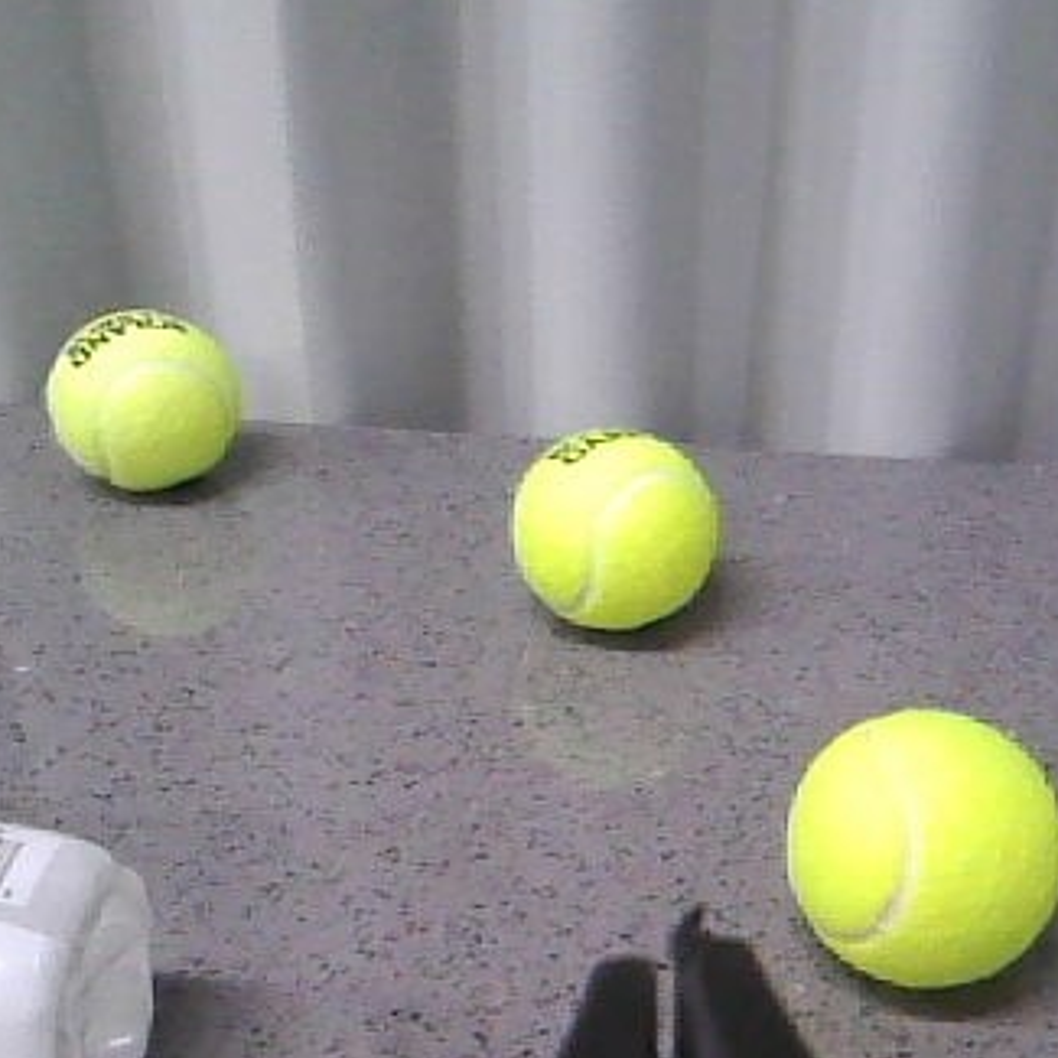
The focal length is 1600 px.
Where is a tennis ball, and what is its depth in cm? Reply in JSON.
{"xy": [929, 838], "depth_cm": 36.5}
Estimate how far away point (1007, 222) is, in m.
0.637
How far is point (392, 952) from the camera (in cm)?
40.3
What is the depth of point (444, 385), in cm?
70.7
